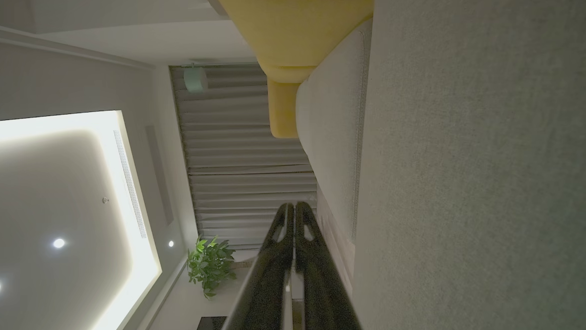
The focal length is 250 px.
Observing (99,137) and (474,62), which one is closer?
(474,62)

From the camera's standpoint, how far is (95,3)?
1611mm

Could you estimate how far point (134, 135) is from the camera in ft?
10.087

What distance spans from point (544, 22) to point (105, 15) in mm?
2198

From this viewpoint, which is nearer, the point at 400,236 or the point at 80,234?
the point at 400,236

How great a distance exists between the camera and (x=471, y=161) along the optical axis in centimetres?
15.8

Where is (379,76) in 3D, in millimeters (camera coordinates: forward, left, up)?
(322, -109, 110)

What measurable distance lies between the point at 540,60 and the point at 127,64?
357.0 centimetres

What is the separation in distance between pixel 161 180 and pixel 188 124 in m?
0.907

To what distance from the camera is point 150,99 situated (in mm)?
3449

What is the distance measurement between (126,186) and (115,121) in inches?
29.03

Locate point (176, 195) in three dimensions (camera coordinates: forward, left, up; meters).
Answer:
(3.899, 1.864, -0.493)

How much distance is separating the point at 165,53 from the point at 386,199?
9.790 feet

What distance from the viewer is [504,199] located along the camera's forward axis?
136mm

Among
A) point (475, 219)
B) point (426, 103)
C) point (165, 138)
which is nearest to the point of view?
point (475, 219)

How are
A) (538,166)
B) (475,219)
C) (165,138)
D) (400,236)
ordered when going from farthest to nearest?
(165,138), (400,236), (475,219), (538,166)

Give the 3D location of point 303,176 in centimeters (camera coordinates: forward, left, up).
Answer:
(390.7, -16.6, -18.3)

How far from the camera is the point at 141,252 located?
2995 mm

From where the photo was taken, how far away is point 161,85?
352.6 cm

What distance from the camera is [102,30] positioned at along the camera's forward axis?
5.621 ft

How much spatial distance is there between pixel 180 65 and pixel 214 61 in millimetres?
577

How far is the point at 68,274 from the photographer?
1.987m

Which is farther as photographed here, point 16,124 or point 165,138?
point 165,138
